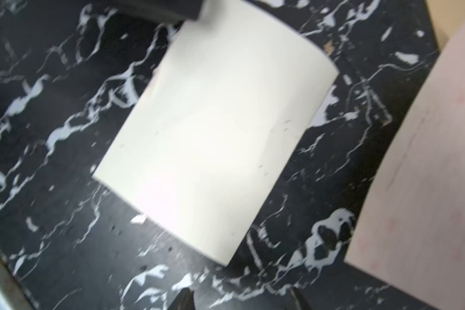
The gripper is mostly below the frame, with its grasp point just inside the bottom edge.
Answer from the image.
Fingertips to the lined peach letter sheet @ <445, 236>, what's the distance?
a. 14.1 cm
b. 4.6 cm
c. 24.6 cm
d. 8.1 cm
a
